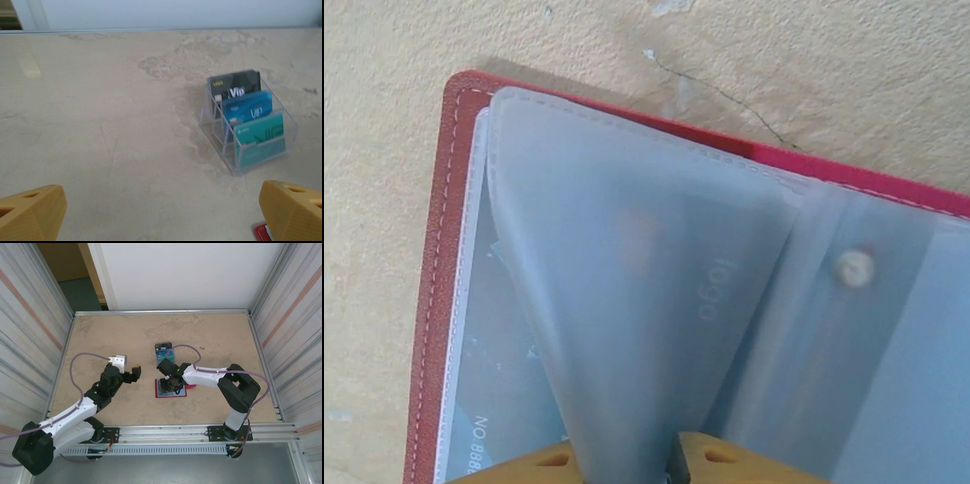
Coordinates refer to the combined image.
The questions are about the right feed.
The lateral offset of the red card holder at (446,240) from the gripper fingertips is 1.6 in left.
The axial distance from the jaws to the red card holder at (446,240) is 1.0 in.
To be in line with the pale blue card at (475,398), the fingertips should slide 1.5 in left.
Counting only the direction the gripper points, the pale blue card at (475,398) is ahead of the jaw tips by 0.6 in.
Seen from the wrist camera, the red card holder at (446,240) sits off the gripper axis vertically, at 1.4 in up.
